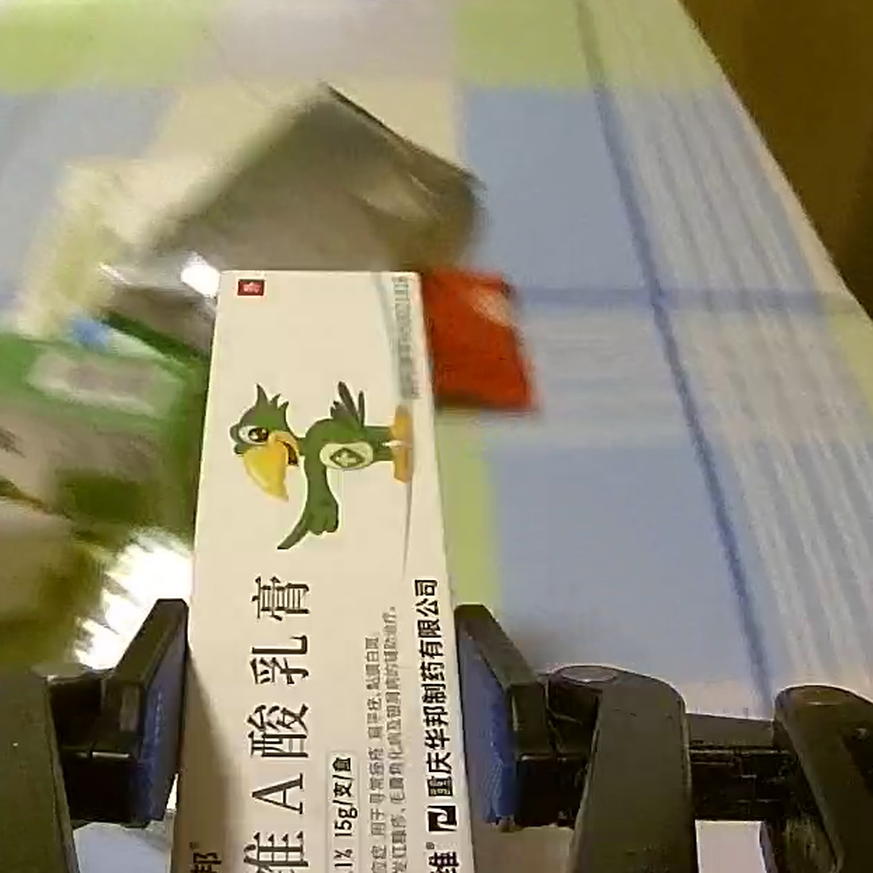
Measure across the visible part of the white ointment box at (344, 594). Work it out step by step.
Physical size: about 3.4 cm
Edge pixels: (191, 594), (451, 594)
Size in the image = 451 - 191 = 260 px
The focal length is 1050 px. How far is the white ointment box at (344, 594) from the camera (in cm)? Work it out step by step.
Distance = focal length * physical size / size in the image = 1050 * 3.4 / 260 = 13.7 cm
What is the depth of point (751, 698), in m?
0.261
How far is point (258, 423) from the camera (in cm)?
15.0
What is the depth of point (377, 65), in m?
0.541
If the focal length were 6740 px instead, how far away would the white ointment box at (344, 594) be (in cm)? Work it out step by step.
Distance = focal length * physical size / size in the image = 6740 * 3.4 / 260 = 88.1 cm
